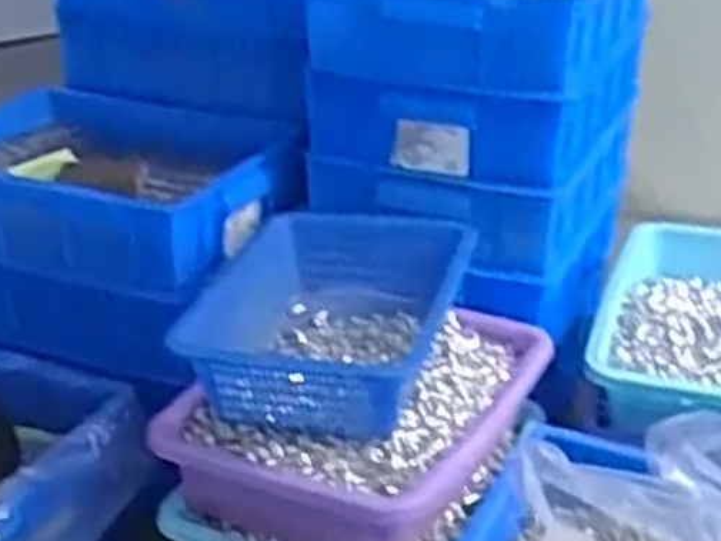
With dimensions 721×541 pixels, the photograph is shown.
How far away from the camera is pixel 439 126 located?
115.1cm

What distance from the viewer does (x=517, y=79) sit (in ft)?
3.555

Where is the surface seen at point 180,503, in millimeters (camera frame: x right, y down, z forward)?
(-171, 222, 1020)

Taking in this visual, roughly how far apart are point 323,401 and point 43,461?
302 mm

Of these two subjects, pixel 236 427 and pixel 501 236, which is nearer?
pixel 236 427

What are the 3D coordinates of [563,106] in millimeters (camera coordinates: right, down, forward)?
(201, -163, 1096)

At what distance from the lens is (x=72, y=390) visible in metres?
1.232

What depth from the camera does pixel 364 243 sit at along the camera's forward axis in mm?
1171

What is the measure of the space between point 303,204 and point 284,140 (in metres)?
0.085

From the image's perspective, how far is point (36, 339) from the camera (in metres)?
1.288

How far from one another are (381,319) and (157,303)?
0.264 metres

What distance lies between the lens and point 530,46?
41.83 inches

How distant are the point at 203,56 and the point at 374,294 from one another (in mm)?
570

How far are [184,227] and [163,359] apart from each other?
0.196 m

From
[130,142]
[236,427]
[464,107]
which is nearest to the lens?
[236,427]

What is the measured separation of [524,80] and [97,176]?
49.7 cm

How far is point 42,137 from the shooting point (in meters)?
1.443

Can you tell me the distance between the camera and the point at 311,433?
0.967 m

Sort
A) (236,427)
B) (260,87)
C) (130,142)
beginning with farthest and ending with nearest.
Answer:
(260,87)
(130,142)
(236,427)

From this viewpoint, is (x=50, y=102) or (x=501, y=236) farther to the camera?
(x=50, y=102)

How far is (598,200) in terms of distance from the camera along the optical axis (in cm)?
133.6

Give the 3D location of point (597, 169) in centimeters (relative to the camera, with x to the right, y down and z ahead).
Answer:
(27.8, -11.9, 129.4)

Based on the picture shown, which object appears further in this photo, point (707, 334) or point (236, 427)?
point (707, 334)
